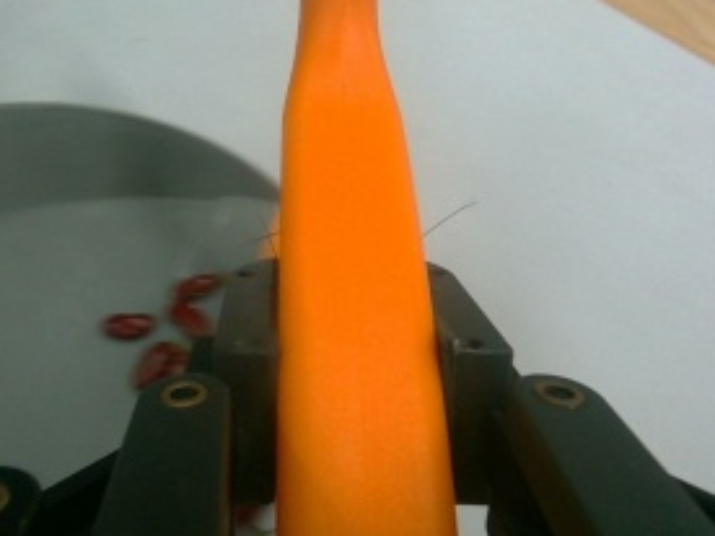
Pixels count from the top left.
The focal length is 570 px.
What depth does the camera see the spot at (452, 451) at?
8.0 centimeters
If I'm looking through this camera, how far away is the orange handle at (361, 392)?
7.7 centimeters
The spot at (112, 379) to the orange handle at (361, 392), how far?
11.6 centimeters
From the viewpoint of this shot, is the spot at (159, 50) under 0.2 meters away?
No
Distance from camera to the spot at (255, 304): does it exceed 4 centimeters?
Yes
